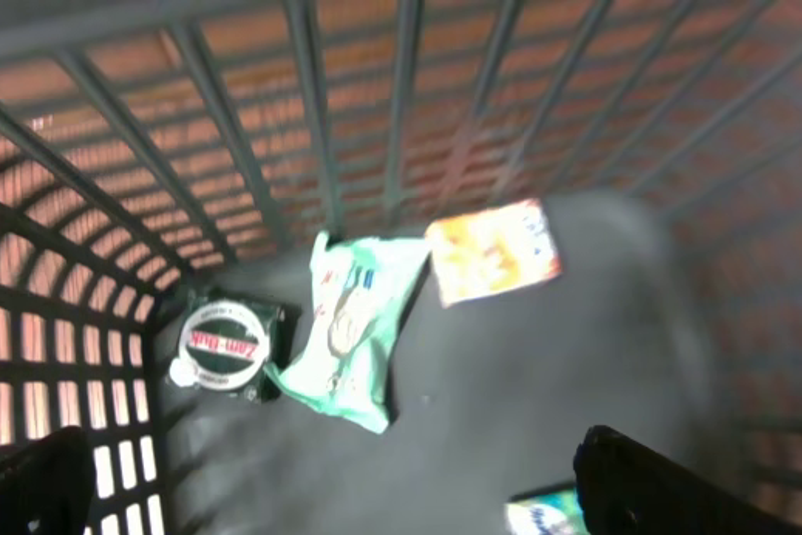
Prompt: Does the direction the gripper faces take it within 0.05 m of the pale green wipes pack seen at (365, 269)?
Response: No.

Prompt: What is the forward (approach-axis) distance from the jaw tips to the dark Zam-Buk packet seen at (231, 327)?
Response: The forward offset of the dark Zam-Buk packet seen at (231, 327) from the gripper's fingertips along the tool axis is 0.207 m.

Prompt: How far do the fingertips need to slide left or right to match up with the dark Zam-Buk packet seen at (231, 327)?
Response: Seen from the wrist camera, the dark Zam-Buk packet seen at (231, 327) is offset from the fingertips by 0.063 m to the left.

